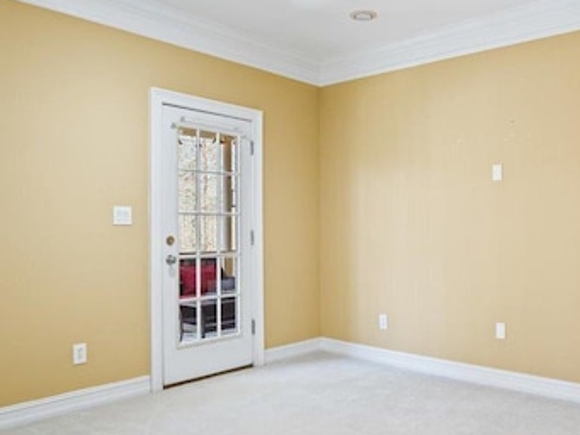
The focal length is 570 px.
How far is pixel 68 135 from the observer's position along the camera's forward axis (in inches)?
149

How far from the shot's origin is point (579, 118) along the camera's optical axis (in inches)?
138

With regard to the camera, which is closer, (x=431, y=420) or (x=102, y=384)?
(x=431, y=420)

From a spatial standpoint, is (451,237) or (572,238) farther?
(451,237)

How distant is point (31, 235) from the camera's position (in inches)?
142

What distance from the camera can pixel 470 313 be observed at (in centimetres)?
411

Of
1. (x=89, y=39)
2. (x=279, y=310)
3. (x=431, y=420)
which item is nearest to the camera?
(x=431, y=420)

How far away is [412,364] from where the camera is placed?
4.50 metres

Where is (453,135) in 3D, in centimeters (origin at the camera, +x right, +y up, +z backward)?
(127, 64, -425)

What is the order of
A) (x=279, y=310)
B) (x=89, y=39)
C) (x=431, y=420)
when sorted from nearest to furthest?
(x=431, y=420) < (x=89, y=39) < (x=279, y=310)

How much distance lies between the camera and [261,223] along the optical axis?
15.8 feet

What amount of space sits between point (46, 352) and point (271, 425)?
1.46 meters

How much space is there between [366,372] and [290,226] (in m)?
1.46

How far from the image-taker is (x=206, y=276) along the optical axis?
4.48 meters

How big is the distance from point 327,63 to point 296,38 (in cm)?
61

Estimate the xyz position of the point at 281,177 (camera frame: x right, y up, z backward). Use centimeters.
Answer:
(-6, 35, -501)

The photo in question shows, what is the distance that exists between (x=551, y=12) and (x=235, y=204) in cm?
276

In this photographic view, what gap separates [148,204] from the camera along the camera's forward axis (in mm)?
4116

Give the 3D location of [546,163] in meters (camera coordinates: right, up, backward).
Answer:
(1.76, 0.37, -3.67)

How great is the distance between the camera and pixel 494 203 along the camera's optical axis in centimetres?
398

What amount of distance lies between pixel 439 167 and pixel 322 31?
1408mm

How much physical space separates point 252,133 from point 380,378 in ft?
7.29
